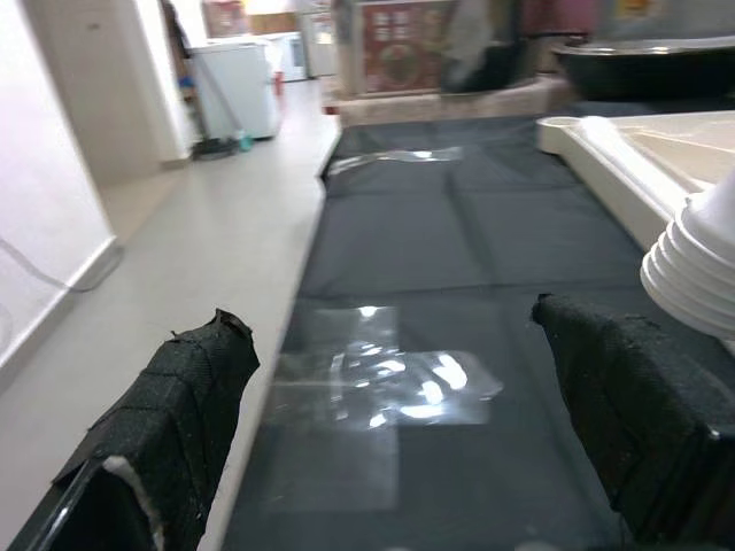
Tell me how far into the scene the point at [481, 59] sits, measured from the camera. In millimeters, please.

Close to 1074 millimeters.

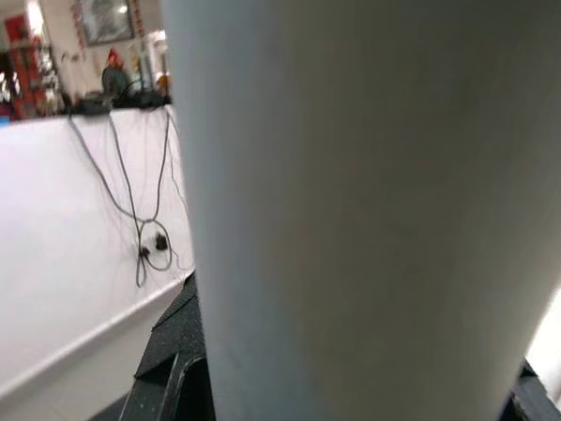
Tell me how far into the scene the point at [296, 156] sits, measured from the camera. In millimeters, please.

Close to 43 millimeters.

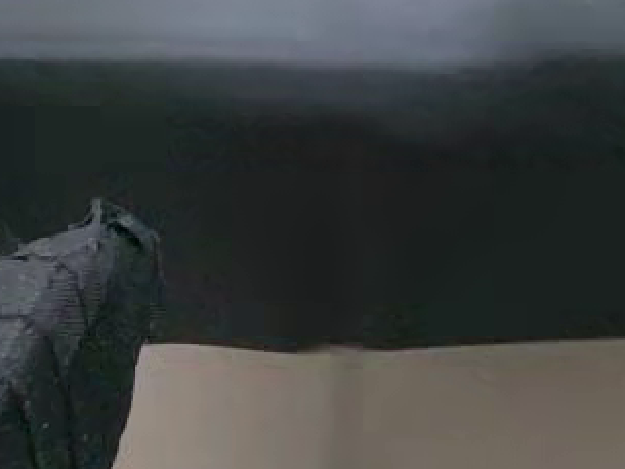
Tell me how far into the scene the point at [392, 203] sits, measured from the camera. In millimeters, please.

Close to 245 millimeters.

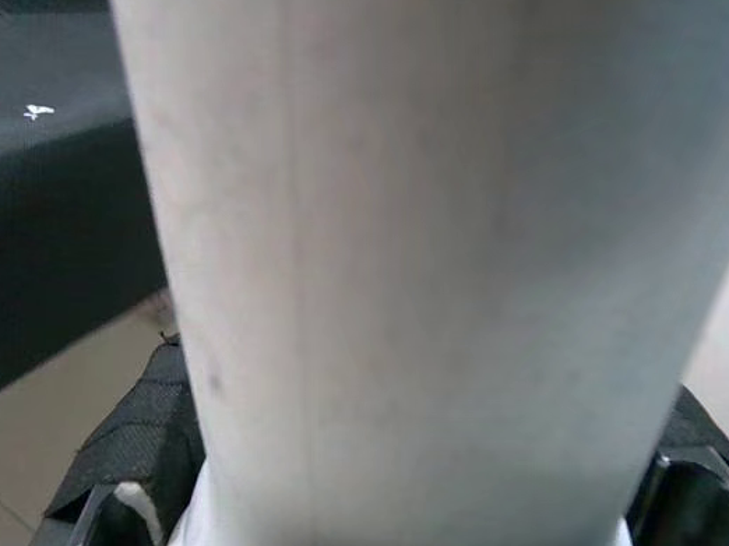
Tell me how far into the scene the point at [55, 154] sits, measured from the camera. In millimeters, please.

Close to 185 millimeters.

